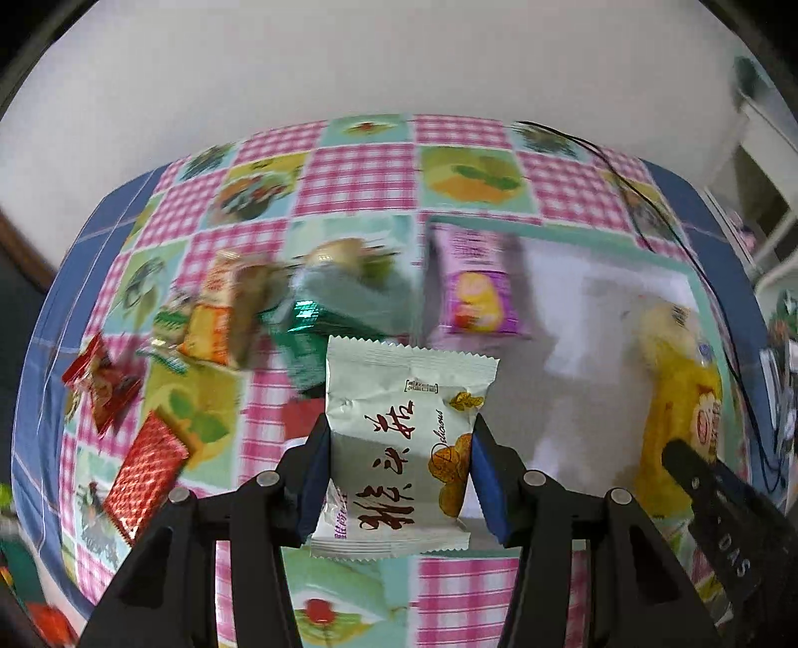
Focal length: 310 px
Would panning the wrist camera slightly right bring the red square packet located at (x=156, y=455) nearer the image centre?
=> no
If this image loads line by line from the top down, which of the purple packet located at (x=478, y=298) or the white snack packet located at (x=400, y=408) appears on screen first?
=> the purple packet
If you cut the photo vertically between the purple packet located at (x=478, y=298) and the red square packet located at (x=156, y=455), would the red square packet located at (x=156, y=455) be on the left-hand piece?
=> yes
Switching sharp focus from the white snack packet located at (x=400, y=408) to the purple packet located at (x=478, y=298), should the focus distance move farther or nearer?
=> farther
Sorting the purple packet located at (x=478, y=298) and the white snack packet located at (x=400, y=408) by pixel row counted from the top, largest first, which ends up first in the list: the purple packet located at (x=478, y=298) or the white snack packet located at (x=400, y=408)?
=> the white snack packet
